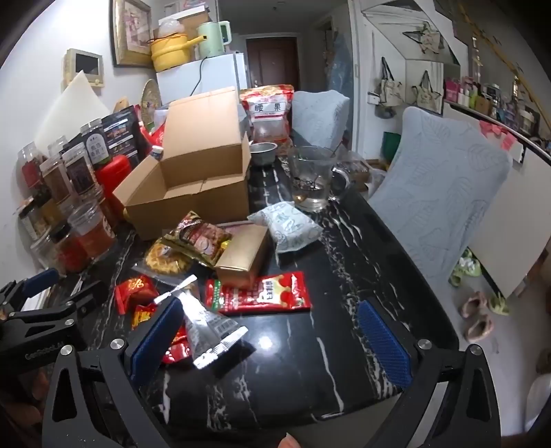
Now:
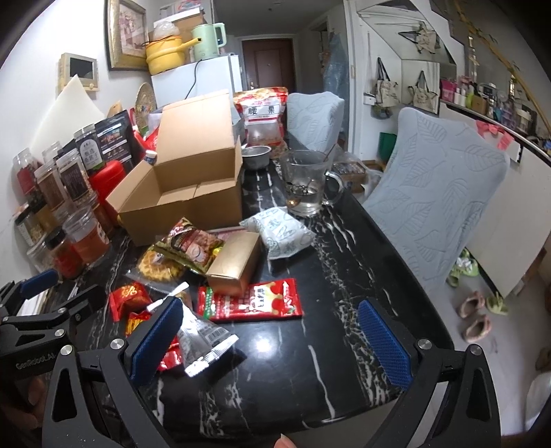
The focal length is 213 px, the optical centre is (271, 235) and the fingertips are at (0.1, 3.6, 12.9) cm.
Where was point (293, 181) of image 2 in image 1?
[300, 176]
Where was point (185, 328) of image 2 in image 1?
[194, 319]
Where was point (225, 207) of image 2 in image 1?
[233, 202]
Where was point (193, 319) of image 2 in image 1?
[203, 310]
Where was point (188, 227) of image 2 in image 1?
[197, 220]
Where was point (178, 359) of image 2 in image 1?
[186, 352]
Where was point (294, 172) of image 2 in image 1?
[301, 167]
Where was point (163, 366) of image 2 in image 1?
[171, 359]
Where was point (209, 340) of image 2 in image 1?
[218, 332]
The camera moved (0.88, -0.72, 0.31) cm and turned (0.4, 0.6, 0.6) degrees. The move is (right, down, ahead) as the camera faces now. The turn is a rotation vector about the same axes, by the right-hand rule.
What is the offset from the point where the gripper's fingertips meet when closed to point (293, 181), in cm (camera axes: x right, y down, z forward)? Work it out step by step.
In image 1: (300, 176)
Lens distortion: small
Corrected for the turn = (300, 176) rotated by (-0.4, -0.6, -0.6) degrees = (297, 177)
Shift in x = 297 − 293 = 4 px, too small to triangulate
Depth ≈ 35.3 cm
Right of the camera ≈ 3.8 cm
Down from the camera ≈ -9.2 cm
Offset = (right, down, depth) − fingertips = (3.8, -9.2, 35.3) − (0.1, 3.6, 12.9) = (3.7, -12.8, 22.4) cm
Between the fingers? no
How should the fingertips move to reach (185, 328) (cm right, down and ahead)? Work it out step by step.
In image 1: (194, 319)
Lens distortion: too large to triangulate
Depth ≈ 19.6 cm
Right of the camera ≈ -9.0 cm
Down from the camera ≈ 9.9 cm
Offset = (right, down, depth) − fingertips = (-9.0, 9.9, 19.6) − (0.1, 3.6, 12.9) = (-9.1, 6.3, 6.7) cm
Between the fingers? no
